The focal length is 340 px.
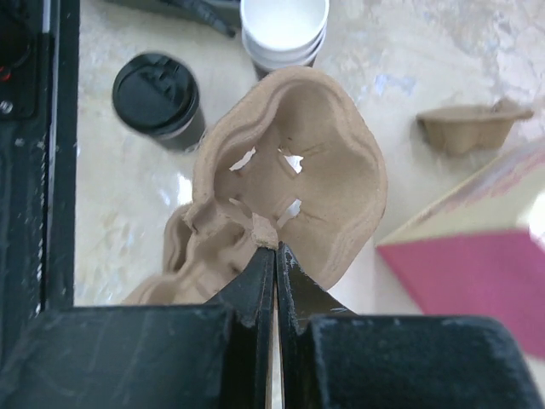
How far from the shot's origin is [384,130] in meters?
0.445

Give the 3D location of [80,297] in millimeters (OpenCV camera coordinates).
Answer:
(-249, 110, 415)

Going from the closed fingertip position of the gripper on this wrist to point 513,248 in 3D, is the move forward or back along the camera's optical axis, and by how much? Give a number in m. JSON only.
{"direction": "forward", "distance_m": 0.024}

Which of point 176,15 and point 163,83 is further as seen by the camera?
point 176,15

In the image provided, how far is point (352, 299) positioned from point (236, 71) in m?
0.341

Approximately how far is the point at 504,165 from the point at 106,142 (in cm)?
47.1

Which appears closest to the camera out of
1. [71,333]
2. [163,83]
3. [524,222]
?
[71,333]

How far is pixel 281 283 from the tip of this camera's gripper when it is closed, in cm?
5.3

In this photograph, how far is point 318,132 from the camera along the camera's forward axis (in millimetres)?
183

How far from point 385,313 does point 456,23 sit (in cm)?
57.0

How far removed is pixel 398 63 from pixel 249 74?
20.8 centimetres

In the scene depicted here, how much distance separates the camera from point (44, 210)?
432 millimetres

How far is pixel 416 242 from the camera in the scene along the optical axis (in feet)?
0.924

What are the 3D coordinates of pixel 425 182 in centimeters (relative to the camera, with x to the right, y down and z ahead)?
(19.0, -3.5, 43.3)

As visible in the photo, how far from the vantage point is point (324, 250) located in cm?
17.4

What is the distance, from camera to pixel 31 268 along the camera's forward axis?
0.418m

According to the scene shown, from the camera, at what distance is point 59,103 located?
1.504 ft

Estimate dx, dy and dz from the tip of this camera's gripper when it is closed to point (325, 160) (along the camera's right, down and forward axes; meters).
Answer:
(0.028, -0.046, 0.040)

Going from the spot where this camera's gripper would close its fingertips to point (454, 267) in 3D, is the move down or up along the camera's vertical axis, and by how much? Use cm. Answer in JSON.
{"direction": "down", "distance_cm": 2.5}

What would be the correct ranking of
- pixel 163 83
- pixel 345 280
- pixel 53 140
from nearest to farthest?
pixel 163 83 < pixel 345 280 < pixel 53 140

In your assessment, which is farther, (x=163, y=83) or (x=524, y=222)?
(x=163, y=83)

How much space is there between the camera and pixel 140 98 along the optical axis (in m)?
0.330

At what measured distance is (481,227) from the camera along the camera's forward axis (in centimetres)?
19.3

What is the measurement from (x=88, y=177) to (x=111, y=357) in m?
0.477

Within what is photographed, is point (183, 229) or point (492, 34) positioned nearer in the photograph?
point (183, 229)

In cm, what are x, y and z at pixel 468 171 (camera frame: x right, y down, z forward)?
(24.8, -5.0, 43.5)

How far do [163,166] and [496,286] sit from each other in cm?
38.6
